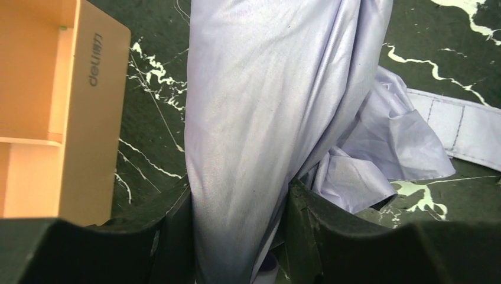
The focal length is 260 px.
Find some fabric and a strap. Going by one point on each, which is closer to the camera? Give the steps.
Fabric: at (299, 112), depth ≈ 10.4 cm
Strap: at (463, 121), depth ≈ 13.2 cm
Depths: 10.4 < 13.2
Closer to the camera: fabric
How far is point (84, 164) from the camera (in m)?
0.153
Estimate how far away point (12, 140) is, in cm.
13.1
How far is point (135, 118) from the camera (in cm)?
17.6
